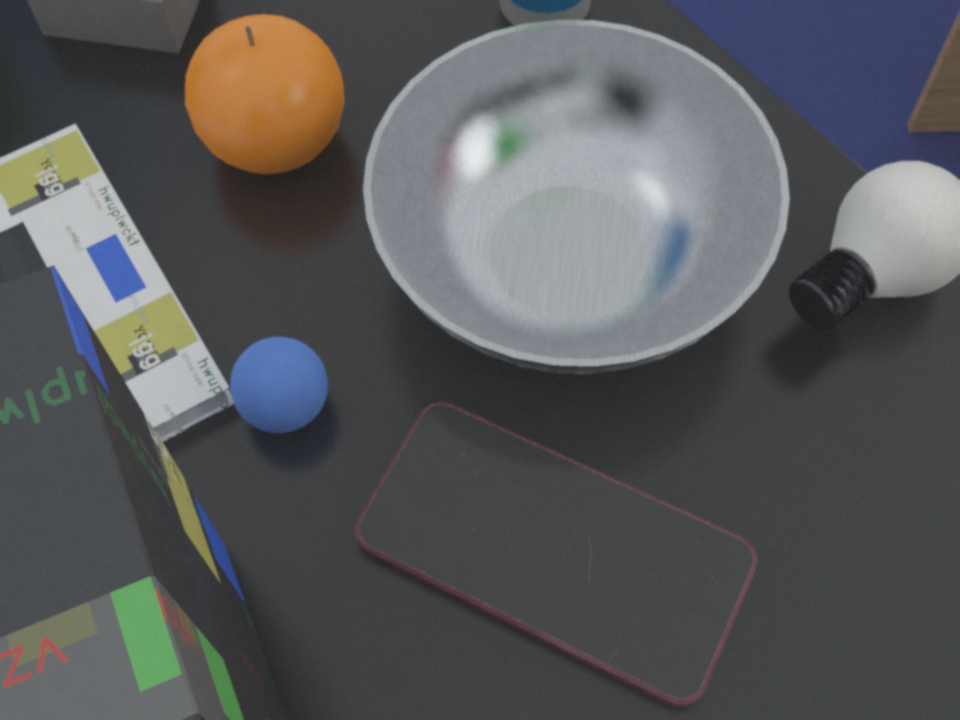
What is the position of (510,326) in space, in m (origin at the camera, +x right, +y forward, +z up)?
(0.013, 0.525, 0.015)

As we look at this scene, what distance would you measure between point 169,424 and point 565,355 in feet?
0.554

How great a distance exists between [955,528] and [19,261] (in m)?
0.416

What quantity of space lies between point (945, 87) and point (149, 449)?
143.6cm

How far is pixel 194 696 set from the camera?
254 millimetres

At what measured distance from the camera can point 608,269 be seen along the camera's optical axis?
1.779 ft

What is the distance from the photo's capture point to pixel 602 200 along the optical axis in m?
0.560

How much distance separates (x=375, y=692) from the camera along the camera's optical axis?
46.0 centimetres

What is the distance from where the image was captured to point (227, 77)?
0.522 metres

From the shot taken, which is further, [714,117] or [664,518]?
[714,117]

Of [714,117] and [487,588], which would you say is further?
[714,117]

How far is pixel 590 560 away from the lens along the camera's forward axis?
0.474 metres

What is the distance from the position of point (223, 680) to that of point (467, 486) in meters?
0.190

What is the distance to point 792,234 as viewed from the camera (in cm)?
55.4

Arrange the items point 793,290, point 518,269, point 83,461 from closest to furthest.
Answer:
point 83,461 → point 793,290 → point 518,269

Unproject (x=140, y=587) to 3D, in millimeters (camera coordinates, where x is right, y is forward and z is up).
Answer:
(-74, 263, -50)

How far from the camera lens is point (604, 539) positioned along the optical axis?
47.8 cm
